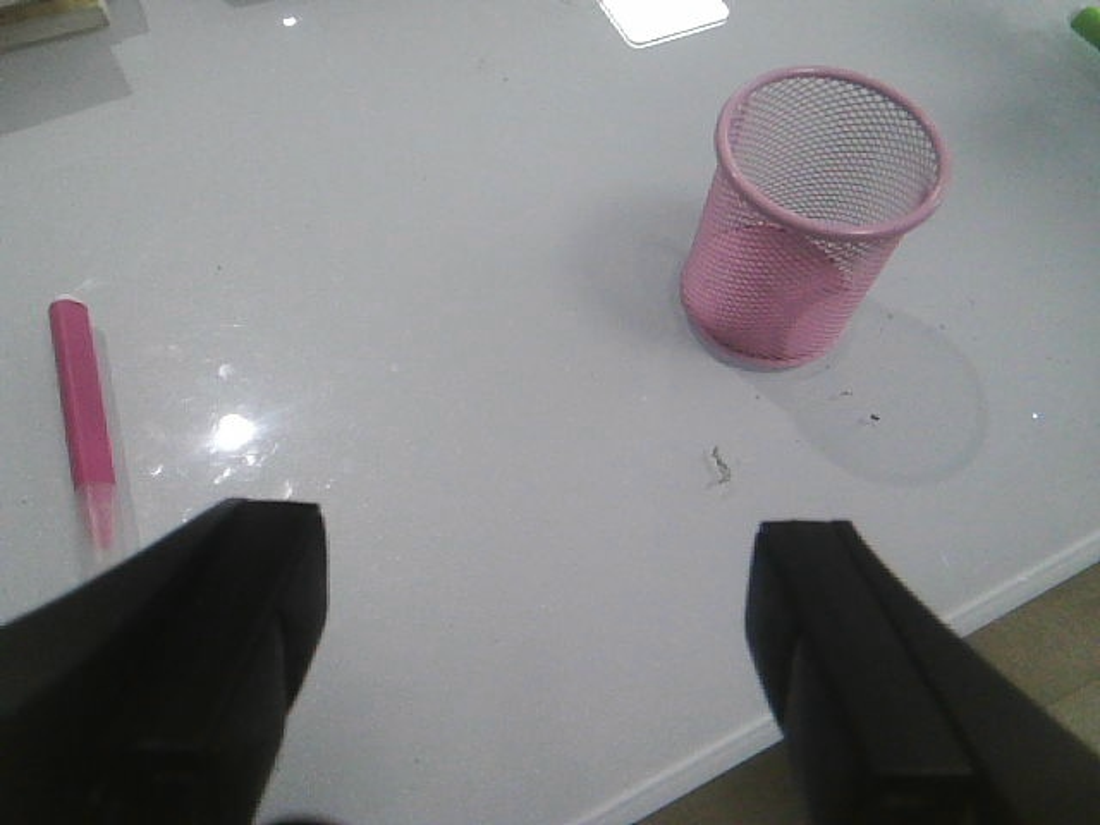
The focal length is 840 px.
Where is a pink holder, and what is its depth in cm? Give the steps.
Pixel: (831, 162)
Edge pixels: (781, 367), (851, 73)
Apparent size = √((851 - 781)² + (367 - 73)²) = 302 px
Real size ≈ 12.5 cm
Distance from the camera = focal length × real size / apparent size = 840 × 12.5 / 302 = 34.8 cm
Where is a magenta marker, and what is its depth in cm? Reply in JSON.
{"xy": [71, 325], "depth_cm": 37.0}
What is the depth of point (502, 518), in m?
0.345
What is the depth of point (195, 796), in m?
0.071
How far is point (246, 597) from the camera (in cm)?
9.0
